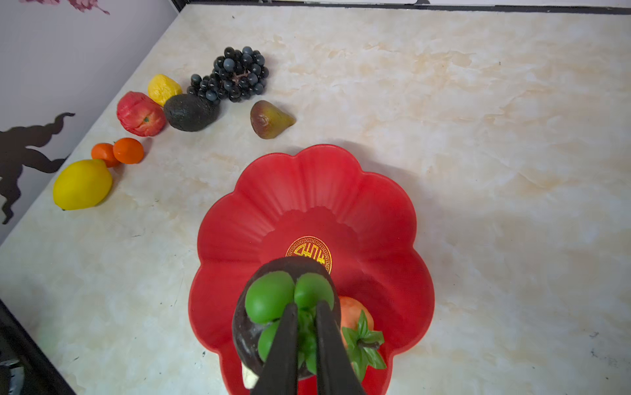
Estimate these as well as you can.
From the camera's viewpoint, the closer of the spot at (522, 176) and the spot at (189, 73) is the spot at (522, 176).
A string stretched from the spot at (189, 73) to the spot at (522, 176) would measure 23.3 in.
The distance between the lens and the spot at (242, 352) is 4.4 in.
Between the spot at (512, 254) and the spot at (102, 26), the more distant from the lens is the spot at (102, 26).
